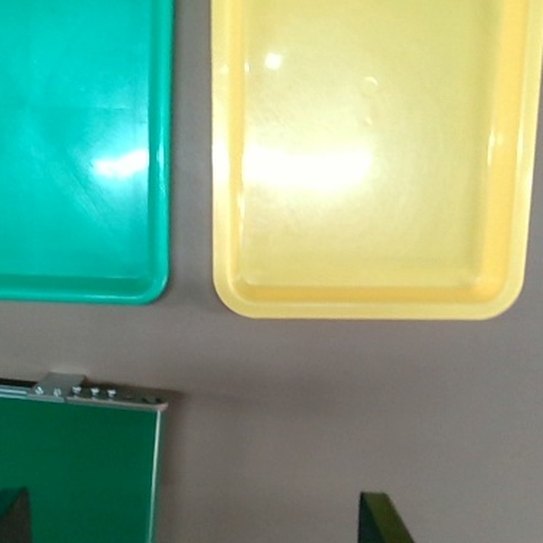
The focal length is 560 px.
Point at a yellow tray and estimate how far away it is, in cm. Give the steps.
Location: (380, 74)
Endpoints: (213, 135), (535, 135)
Size in pixels = 535 - 213 = 322 px
Real size ≈ 26.3 cm
Distance from the camera = focal length · real size / size in pixels = 560 · 26.3 / 322 = 45.7 cm
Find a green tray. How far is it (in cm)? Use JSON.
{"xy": [22, 64], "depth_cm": 48.1}
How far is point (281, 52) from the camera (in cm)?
47.4
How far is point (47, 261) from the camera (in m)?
0.507
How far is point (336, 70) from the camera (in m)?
0.475
